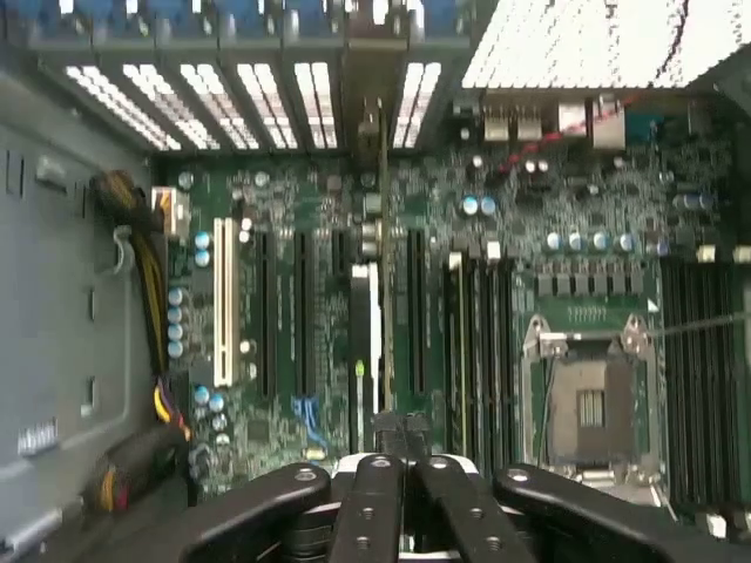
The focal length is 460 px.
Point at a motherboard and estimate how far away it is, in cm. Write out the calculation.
Location: (486, 296)
Edges: (172, 324), (704, 318)
Apparent span = sqrt((704 - 172)^2 + (324 - 318)^2) = 532 px
True span ≈ 29.5 cm
Depth = focal length * true span / apparent span = 460 * 29.5 / 532 = 25.5 cm
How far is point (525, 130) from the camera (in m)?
0.246
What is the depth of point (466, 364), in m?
0.251
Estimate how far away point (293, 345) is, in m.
0.251
